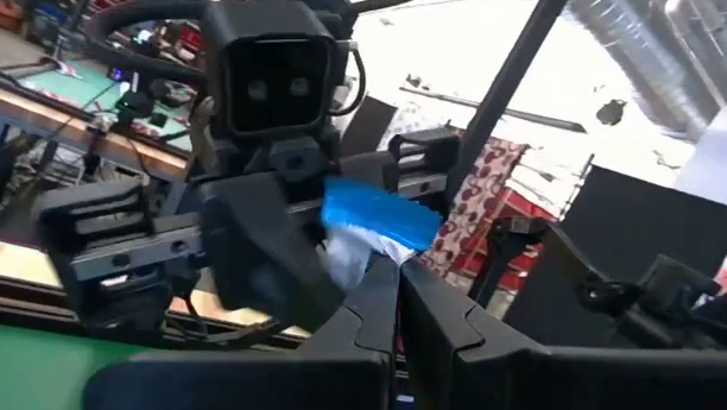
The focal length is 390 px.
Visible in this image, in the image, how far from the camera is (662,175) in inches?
136.49

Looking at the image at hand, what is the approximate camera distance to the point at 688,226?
1421 millimetres

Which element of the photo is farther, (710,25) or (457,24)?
(457,24)

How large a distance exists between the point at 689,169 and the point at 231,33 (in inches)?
165.64

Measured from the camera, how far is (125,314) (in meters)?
0.163

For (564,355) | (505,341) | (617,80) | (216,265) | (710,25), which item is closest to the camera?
(564,355)

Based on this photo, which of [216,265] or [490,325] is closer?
[490,325]

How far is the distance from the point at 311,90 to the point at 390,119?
12.407ft

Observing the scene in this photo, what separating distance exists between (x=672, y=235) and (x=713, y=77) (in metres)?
2.627

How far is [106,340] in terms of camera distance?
20.55 inches

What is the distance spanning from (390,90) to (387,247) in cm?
515.2

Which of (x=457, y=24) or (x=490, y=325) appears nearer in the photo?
(x=490, y=325)

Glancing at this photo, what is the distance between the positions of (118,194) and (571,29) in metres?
4.331

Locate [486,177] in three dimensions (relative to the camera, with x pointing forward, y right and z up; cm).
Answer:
(265.9, 84.9, 18.9)

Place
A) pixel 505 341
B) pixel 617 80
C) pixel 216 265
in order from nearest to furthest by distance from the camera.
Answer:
pixel 505 341
pixel 216 265
pixel 617 80

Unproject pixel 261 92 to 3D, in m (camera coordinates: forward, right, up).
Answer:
(0.166, -0.044, 0.049)

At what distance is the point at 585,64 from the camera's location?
3627 millimetres

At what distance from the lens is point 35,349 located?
1.502ft

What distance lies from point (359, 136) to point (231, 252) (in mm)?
3824

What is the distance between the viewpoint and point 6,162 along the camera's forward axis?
1.551m

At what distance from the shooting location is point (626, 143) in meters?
3.576

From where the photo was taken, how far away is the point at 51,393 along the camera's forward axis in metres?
0.420

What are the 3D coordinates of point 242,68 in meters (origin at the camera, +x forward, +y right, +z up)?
(0.155, -0.048, 0.055)
